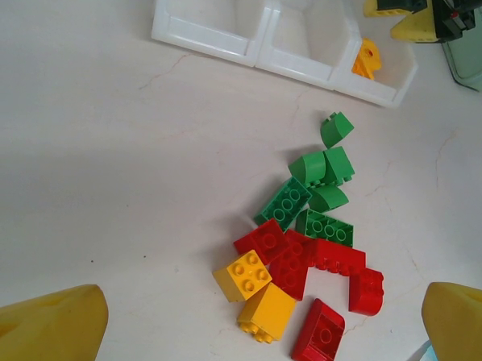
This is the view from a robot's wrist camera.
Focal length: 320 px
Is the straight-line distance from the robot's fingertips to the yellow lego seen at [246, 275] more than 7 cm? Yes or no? Yes.
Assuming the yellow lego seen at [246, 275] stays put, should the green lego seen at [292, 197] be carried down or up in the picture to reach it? Down.
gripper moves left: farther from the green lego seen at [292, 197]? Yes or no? Yes.
